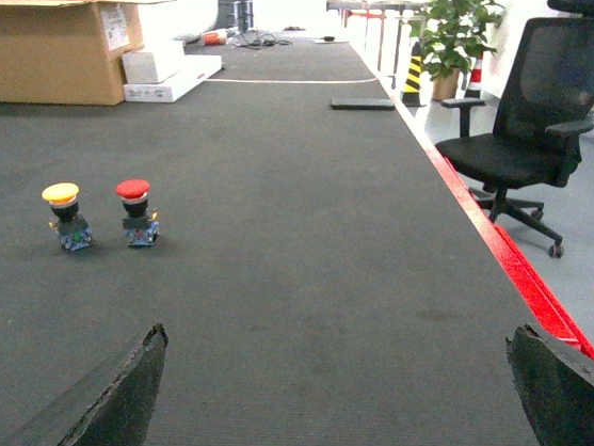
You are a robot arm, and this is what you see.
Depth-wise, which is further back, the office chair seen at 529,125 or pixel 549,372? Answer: The office chair seen at 529,125.
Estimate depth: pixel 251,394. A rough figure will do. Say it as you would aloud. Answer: Thirty-five centimetres.
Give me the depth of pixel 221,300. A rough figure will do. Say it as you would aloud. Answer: Forty-five centimetres.
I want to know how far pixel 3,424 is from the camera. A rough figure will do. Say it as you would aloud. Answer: Thirty-two centimetres.
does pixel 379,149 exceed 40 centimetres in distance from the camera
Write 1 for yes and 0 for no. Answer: 1
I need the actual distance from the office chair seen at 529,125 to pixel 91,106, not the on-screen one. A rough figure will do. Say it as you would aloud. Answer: One hundred eighty-nine centimetres.
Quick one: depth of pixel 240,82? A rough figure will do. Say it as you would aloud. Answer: One hundred forty-four centimetres.
